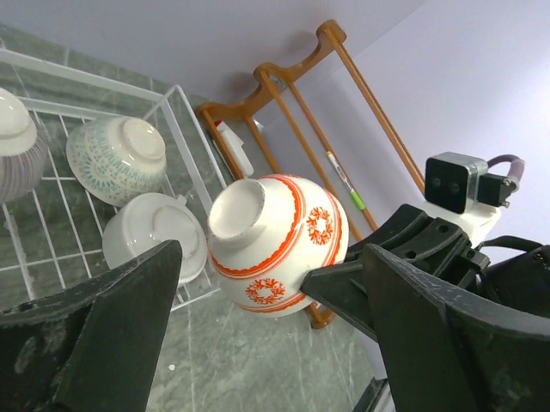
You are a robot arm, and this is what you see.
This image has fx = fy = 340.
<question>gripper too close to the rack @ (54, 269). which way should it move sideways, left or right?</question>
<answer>right</answer>
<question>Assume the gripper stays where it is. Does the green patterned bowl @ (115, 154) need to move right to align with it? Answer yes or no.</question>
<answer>yes</answer>
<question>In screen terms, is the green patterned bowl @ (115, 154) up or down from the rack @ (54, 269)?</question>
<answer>up</answer>
